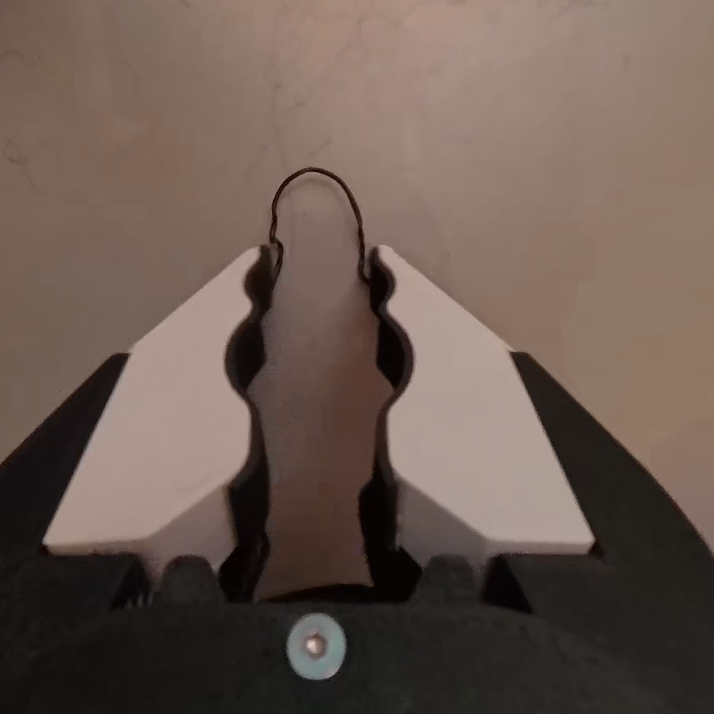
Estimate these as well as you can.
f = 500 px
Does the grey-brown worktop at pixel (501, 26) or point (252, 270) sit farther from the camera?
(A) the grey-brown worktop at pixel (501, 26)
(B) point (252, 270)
(A)
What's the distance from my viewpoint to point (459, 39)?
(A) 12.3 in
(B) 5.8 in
(B)
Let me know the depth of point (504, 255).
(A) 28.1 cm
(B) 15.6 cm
(B)
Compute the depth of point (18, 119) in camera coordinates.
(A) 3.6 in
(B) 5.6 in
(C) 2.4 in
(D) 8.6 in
(B)
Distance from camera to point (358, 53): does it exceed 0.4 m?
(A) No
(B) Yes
(A)
